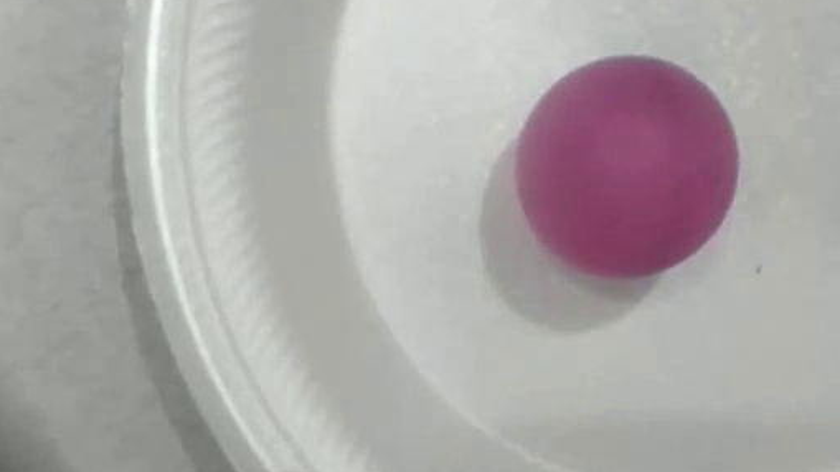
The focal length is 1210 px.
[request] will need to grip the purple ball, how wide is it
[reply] 0.037 m.
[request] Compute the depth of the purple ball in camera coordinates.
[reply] 0.203 m.
